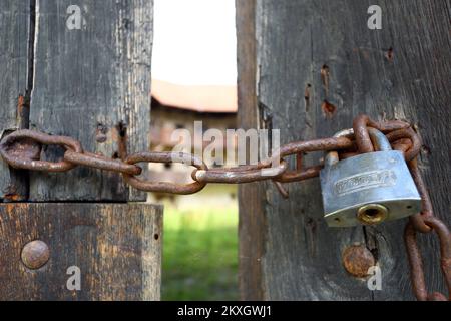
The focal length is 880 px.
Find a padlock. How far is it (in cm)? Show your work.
Location: (368, 186)
Endpoints: (322, 191), (413, 181)
Size in the image = √((413 - 322)² + (191 - 181)²) = 92 px
Physical size ≈ 5.7 cm
Depth = focal length · physical size / size in the image = 880 · 5.7 / 92 = 54.5 cm
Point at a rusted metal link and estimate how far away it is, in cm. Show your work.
Location: (239, 175)
Endpoints: (192, 178), (286, 170)
Size in the image = √((286 - 192)² + (178 - 170)²) = 94 px
Physical size ≈ 5.9 cm
Depth = focal length · physical size / size in the image = 880 · 5.9 / 94 = 55.2 cm
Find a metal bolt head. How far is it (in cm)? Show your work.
Location: (358, 260)
Endpoints: (349, 247), (366, 275)
Size in the image = √((366 - 349)² + (275 - 247)²) = 33 px
Physical size ≈ 2.3 cm
Depth = focal length · physical size / size in the image = 880 · 2.3 / 33 = 61.3 cm
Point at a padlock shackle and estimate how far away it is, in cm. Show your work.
Location: (374, 138)
Endpoints: (327, 153), (386, 137)
Size in the image = √((386 - 327)² + (153 - 137)²) = 61 px
Physical size ≈ 3.9 cm
Depth = focal length · physical size / size in the image = 880 · 3.9 / 61 = 56.3 cm
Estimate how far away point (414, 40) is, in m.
0.61
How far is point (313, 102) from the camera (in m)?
0.63
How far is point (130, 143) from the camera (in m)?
0.61
